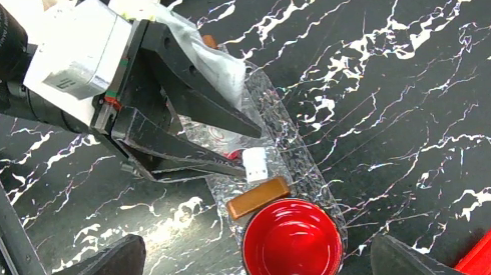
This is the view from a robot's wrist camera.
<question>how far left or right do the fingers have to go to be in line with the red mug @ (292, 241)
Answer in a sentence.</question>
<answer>The sideways correction needed to align the end effector with the red mug @ (292, 241) is 3 cm right.</answer>
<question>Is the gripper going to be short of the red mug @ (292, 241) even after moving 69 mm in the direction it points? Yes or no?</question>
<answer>Yes.</answer>
